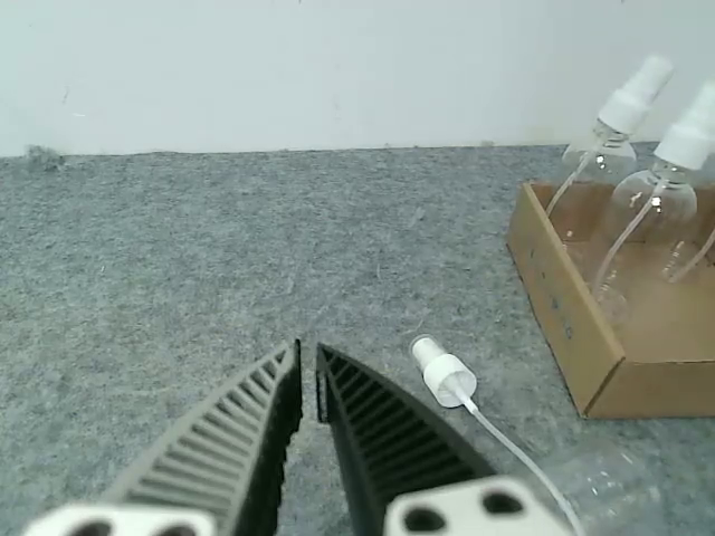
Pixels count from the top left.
[request] Quick one: the spot at (431,354) nearer the lens than the spot at (170,474)? Yes or no?
[reply] No.
[request] Quick one: the spot at (579,468) nearer the lens than the spot at (533,308)? Yes or no?
[reply] Yes.
[request] Quick one: the spot at (667,191) nearer the lens than the spot at (401,414)? Yes or no?
[reply] No.
[request] Let me check the distance from the spot at (431,354) to the spot at (170,474). (in centimetres) Tell me briefly.
[reply] Close to 26.4 centimeters.
[request] What's the distance to the spot at (70,222) from the camera position in centimetres? Tell me briefly.
[reply] 46.0 centimeters.
